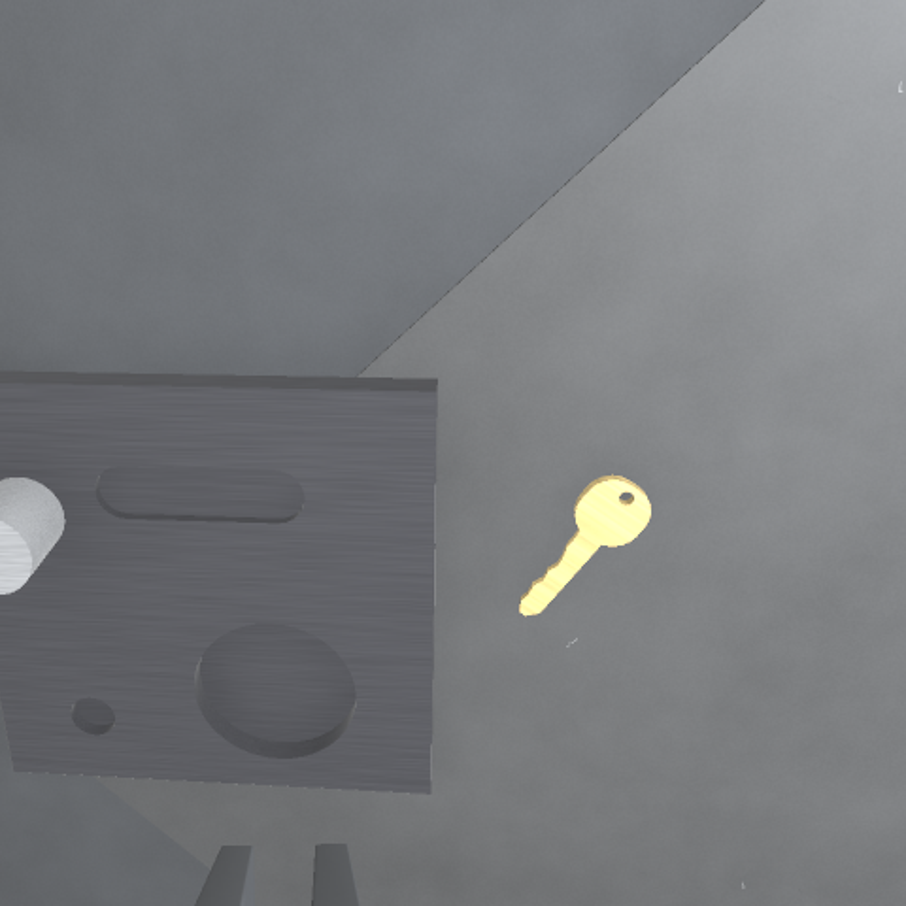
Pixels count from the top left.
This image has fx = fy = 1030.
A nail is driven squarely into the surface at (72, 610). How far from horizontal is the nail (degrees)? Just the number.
90
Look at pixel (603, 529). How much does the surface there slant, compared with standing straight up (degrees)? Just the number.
90
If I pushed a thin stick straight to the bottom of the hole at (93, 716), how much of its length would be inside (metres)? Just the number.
0.005
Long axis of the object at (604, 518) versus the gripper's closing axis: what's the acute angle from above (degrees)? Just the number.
56
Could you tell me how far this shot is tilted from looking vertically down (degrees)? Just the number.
24
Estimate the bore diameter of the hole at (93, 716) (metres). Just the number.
0.014
